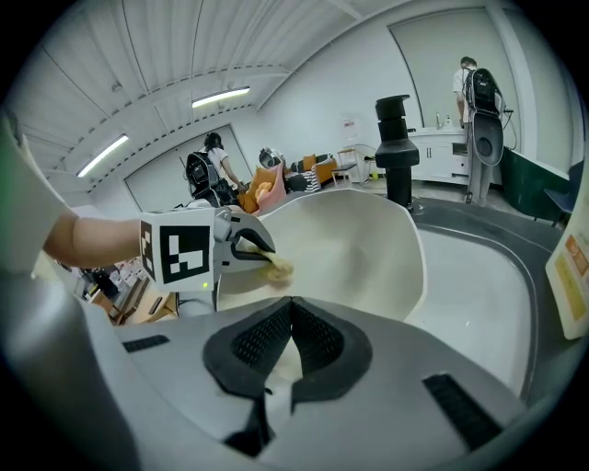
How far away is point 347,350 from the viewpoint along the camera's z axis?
46 millimetres

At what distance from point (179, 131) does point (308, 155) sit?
3880mm

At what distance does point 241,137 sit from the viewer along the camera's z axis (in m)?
3.80

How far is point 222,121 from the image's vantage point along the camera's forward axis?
11.022ft

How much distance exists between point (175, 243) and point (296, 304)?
11.4cm

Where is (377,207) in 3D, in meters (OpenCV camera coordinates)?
(0.142, -0.039, 0.212)

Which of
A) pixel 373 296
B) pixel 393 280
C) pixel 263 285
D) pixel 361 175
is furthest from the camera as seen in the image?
pixel 361 175

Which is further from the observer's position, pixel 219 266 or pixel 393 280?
pixel 219 266

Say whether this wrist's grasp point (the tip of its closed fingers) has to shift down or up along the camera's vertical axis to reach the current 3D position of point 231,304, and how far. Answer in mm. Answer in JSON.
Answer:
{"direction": "down", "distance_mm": 67}

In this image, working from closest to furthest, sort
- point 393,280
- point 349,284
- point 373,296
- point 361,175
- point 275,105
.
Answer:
point 393,280
point 373,296
point 349,284
point 361,175
point 275,105

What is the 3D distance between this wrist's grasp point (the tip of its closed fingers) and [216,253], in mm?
114

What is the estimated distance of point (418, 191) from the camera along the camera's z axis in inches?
59.99

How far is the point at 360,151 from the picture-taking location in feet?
7.28

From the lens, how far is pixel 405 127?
14.2 cm

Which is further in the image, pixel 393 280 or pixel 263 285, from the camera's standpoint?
pixel 263 285

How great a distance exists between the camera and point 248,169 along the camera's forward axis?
4170mm

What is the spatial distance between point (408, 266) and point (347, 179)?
297.3 cm

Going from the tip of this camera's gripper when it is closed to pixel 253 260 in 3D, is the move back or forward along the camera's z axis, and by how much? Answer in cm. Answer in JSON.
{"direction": "forward", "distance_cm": 11.6}

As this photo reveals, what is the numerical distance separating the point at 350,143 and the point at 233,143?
3.50 meters

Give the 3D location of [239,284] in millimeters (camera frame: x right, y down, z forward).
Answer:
(-100, 101, 237)

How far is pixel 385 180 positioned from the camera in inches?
85.00

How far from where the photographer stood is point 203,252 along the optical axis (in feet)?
0.42

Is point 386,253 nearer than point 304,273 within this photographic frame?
Yes

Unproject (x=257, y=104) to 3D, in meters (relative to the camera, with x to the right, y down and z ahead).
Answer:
(-1.191, -4.115, 3.517)

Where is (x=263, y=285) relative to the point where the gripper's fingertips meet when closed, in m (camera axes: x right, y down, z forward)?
(-0.052, 0.055, 0.149)

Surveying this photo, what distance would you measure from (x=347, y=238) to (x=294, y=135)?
4082 millimetres

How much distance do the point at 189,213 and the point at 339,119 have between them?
3.29 metres
